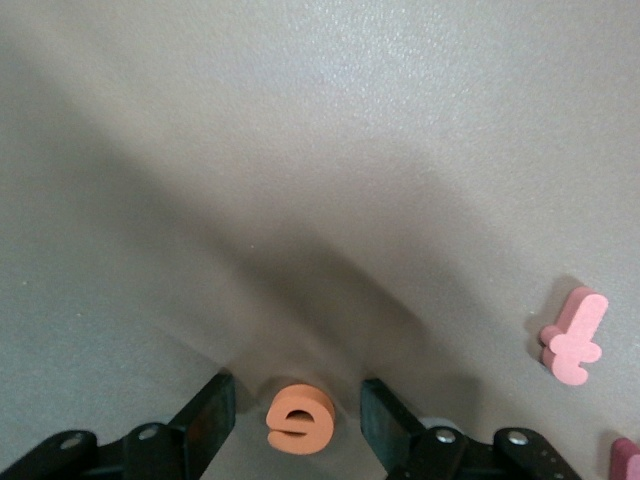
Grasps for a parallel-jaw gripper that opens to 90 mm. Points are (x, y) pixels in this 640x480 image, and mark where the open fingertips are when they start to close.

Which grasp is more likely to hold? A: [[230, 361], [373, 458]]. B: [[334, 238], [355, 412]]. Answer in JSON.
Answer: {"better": "A", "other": "slips"}

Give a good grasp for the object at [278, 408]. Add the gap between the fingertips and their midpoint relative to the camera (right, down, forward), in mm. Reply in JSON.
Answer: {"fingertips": [[242, 402], [363, 424]], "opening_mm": 47, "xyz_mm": [-8, 65, 148]}

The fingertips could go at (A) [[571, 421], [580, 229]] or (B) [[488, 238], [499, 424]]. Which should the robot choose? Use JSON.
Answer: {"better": "A", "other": "misses"}

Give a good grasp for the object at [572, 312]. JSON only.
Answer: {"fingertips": [[509, 331], [623, 332]]}

